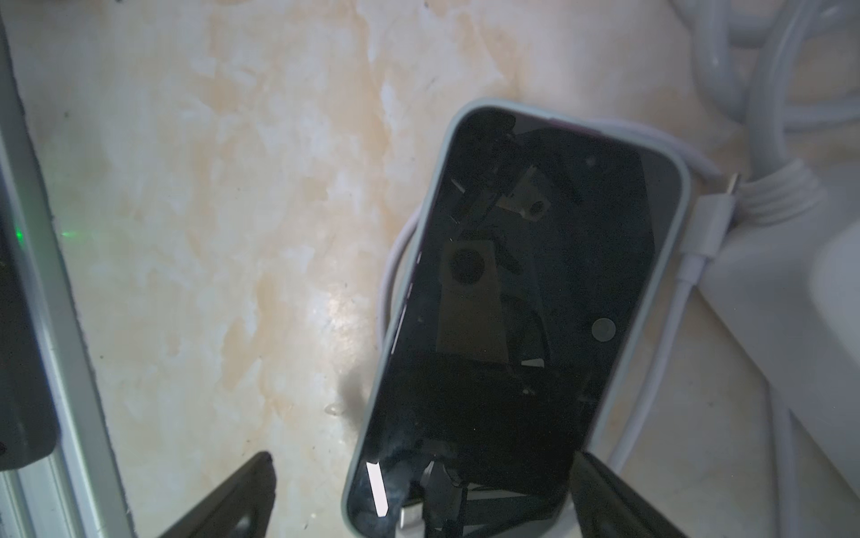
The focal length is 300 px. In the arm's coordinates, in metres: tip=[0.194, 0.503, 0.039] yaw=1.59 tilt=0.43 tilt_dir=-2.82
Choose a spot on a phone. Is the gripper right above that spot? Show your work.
Phone: pixel (520, 303)
Going straight down, the gripper lands at: (431, 435)
Gap right in the picture ≈ 0.029 m
Gap up in the picture ≈ 0.044 m
Picture right, in the arm's axes = (cos(yaw), sin(yaw)) = (cos(1.59), sin(1.59)) = (-0.019, 1.000)
Picture up, in the arm's axes = (-sin(yaw), cos(yaw)) = (-1.000, -0.019)
Move = gap right × picture right + gap up × picture up = 0.029 × (-0.019, 1.000) + 0.044 × (-1.000, -0.019) = (-0.045, 0.028) m
Target = tip + move = (0.194, 0.503) + (-0.045, 0.028) = (0.149, 0.531) m
Distance to move = √((-0.045)² + 0.028²) = 0.053 m
Lined up (within 0.02 m)? 0.053 ≥ 0.02, so no
